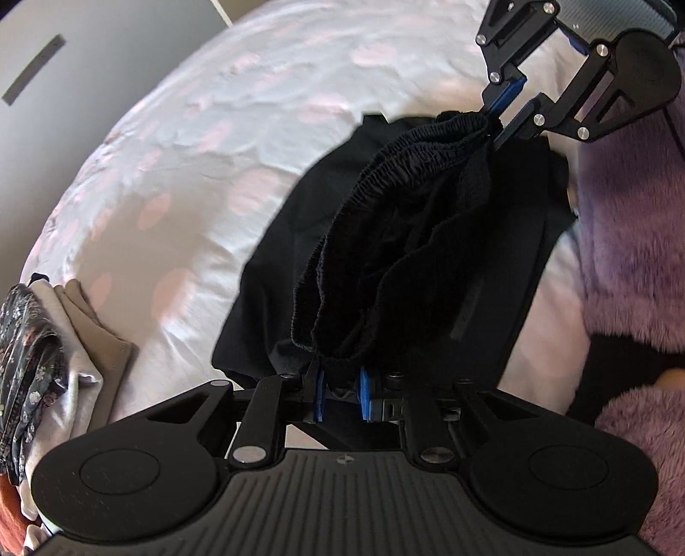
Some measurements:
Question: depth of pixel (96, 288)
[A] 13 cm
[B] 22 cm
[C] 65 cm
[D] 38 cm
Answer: D

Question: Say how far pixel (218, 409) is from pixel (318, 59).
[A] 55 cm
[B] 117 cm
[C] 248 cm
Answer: A

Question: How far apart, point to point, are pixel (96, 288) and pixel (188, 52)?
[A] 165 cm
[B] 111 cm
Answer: A

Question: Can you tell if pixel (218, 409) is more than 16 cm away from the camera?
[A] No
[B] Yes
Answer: A

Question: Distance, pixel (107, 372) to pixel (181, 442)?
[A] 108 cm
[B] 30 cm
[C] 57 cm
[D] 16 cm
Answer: B

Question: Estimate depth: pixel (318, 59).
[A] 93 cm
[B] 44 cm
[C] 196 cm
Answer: B

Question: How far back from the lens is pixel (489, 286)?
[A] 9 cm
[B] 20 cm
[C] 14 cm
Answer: B

